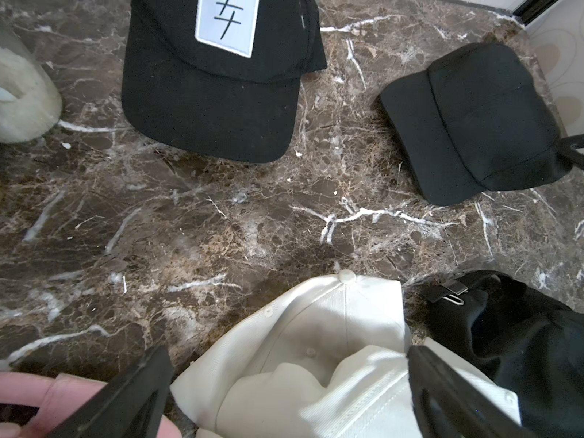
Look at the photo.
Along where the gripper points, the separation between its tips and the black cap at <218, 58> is 0.191 meters.
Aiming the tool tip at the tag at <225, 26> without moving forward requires 0.053 meters to the left and 0.131 meters up.
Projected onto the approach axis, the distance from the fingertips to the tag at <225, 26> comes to 0.194 meters.
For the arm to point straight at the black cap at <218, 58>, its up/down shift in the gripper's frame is 0.108 meters up.
